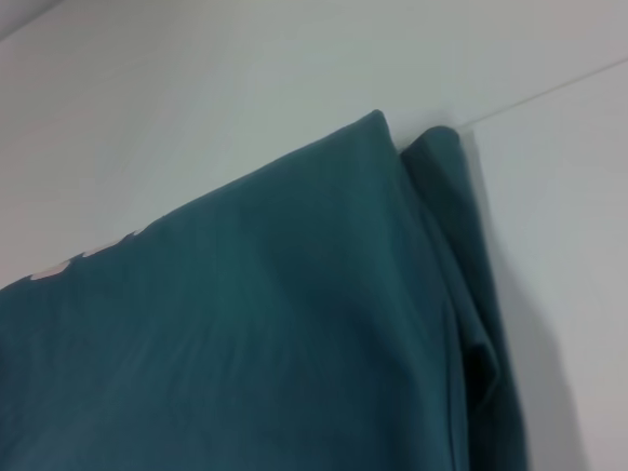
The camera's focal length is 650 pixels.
Along the viewing direction, how far away is pixel (370, 337)? Report lengths in millimetres. No need to be exact.
Answer:
From the viewpoint of this photo, pixel (370, 337) is 280 mm away.
Give the depth of the shirt at (259, 350) relative to the camera. Report lengths in millimetres. No need to be exact.
Answer:
From the viewpoint of this photo, the shirt at (259, 350) is 309 mm away.
Which has the lower depth value, pixel (378, 353) or pixel (615, 5)?
Answer:
Comparing pixel (378, 353) and pixel (615, 5), the smaller distance from the camera belongs to pixel (378, 353).
Depth of pixel (186, 332) from the viewer? Report lengths in millimetres. No need to be exact.
Answer:
The distance between the lens and pixel (186, 332) is 345 mm.
please estimate depth for pixel (59, 398)
Report lengths in millimetres. No need to be exact.
Answer:
The camera depth at pixel (59, 398) is 369 mm.
